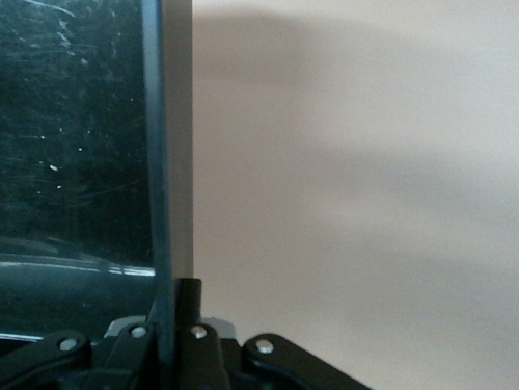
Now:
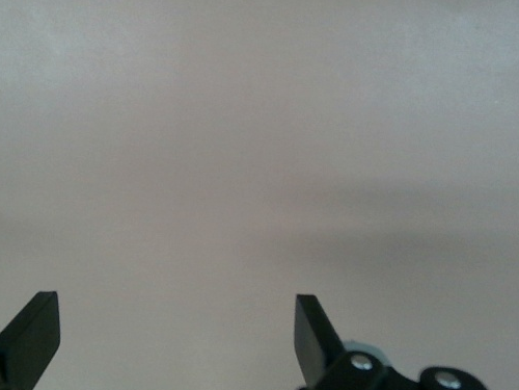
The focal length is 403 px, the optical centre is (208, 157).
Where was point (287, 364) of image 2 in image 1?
out of view
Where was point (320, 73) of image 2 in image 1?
out of view
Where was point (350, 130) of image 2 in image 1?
out of view
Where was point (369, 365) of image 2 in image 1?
on the gripper
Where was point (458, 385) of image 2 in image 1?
on the gripper
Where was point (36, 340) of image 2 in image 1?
on the gripper
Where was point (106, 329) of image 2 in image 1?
out of view
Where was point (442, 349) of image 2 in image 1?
out of view
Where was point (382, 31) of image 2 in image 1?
out of view
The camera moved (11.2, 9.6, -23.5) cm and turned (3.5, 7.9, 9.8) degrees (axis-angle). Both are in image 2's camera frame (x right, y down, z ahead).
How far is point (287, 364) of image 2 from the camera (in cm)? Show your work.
Same point in image 1: out of view, so can't triangulate
Depth by eye ≈ 59.4 cm
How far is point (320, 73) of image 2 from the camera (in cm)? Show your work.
Same point in image 1: out of view, so can't triangulate
Depth by eye ≈ 53.1 cm
